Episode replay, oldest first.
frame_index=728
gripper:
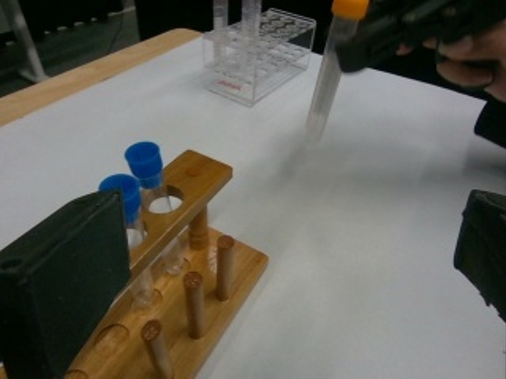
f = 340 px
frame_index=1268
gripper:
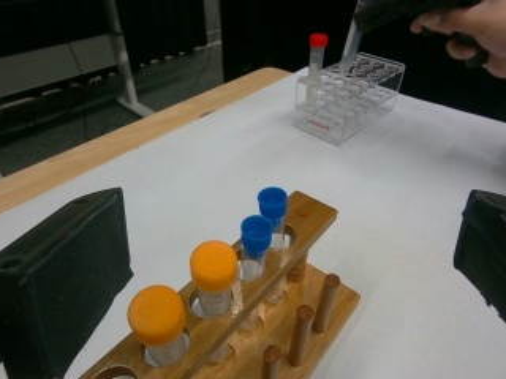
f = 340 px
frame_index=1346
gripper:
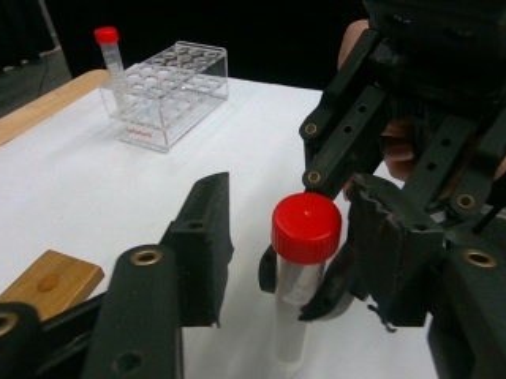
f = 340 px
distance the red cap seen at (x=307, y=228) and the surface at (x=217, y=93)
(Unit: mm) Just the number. 440
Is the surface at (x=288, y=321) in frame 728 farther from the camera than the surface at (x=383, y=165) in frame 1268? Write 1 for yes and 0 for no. 0
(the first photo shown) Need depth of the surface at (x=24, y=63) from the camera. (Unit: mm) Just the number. 1803
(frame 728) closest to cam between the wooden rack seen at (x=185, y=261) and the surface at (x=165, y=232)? surface at (x=165, y=232)
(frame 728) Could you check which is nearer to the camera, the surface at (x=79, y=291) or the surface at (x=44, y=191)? surface at (x=79, y=291)
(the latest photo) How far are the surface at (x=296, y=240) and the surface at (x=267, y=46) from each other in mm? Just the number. 908
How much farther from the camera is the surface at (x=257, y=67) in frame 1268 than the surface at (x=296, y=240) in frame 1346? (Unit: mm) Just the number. 1368
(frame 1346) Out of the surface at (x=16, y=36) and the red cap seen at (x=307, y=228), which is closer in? red cap seen at (x=307, y=228)
